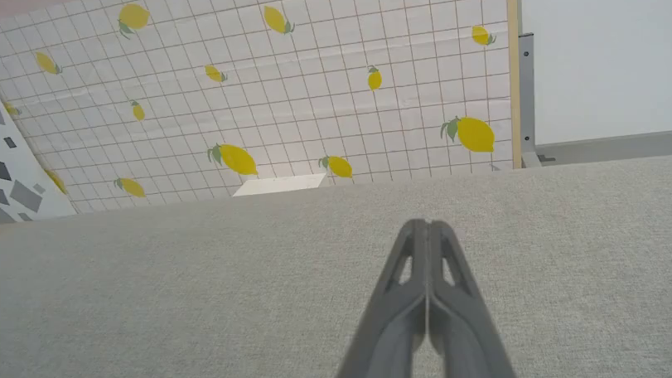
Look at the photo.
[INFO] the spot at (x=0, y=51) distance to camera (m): 1.041
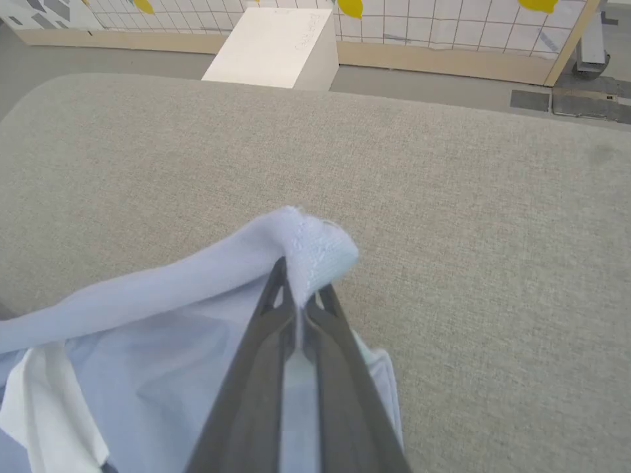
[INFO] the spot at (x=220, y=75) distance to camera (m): 0.642
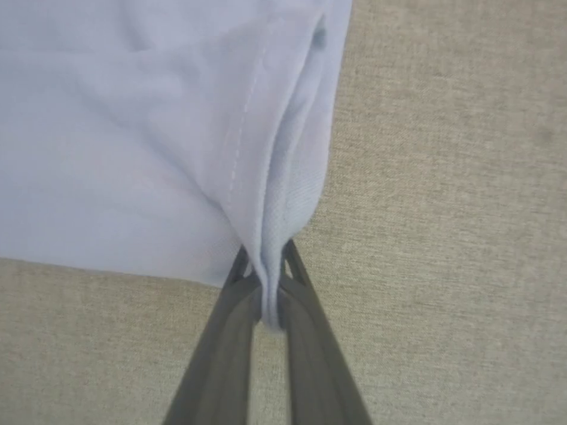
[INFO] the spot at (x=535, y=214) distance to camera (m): 0.143
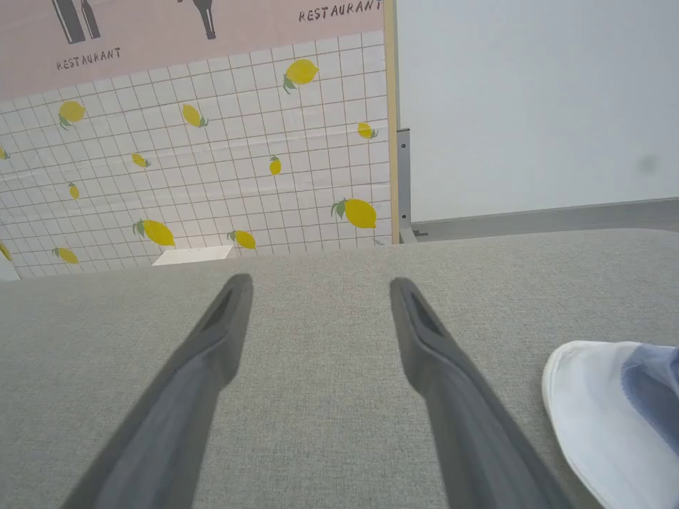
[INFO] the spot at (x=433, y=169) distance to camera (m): 0.989
